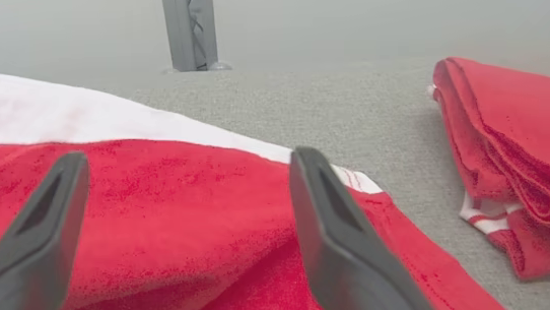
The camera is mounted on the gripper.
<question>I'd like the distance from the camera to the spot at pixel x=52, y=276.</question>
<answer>Approximately 7.8 cm</answer>
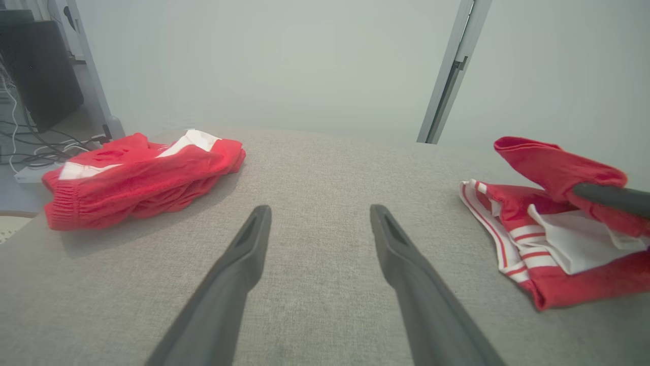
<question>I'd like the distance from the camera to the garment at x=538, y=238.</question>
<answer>Approximately 21.8 cm</answer>
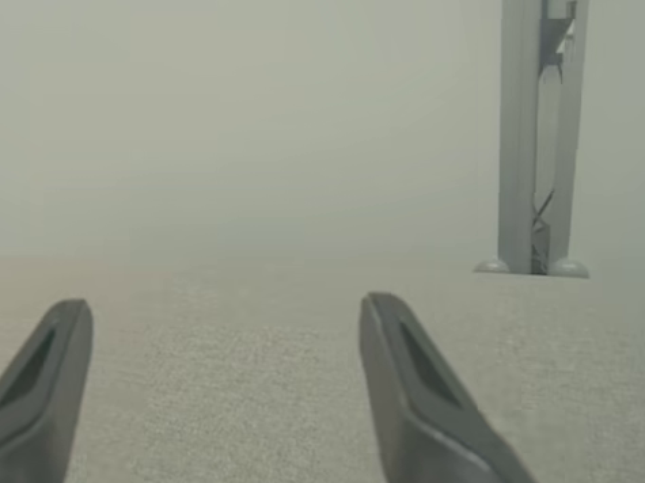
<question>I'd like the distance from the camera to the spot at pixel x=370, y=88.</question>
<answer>Approximately 71.8 cm</answer>
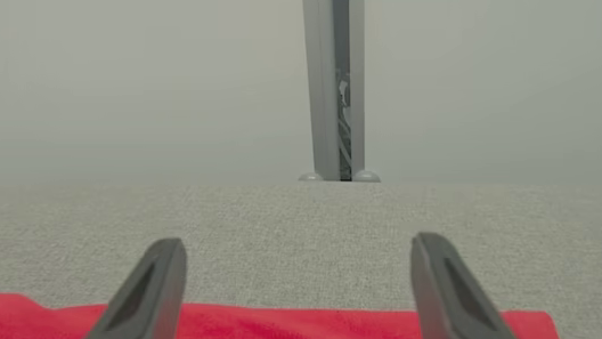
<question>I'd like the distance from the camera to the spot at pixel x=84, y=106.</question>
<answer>Approximately 77.6 cm</answer>
